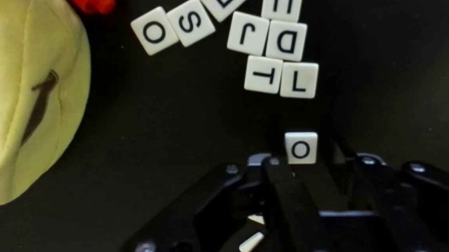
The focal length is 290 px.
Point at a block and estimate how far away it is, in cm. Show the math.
Pixel: (188, 16)
Opposite edges: (175, 31), (207, 13)
Apparent span = √((207 - 175)² + (31 - 13)²) = 37 px
Physical span ≈ 1.9 cm
Depth = focal length · physical span / apparent span = 290 · 1.9 / 37 = 14.9 cm
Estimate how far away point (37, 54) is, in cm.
11.3
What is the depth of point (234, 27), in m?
0.15
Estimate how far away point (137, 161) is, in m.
0.18
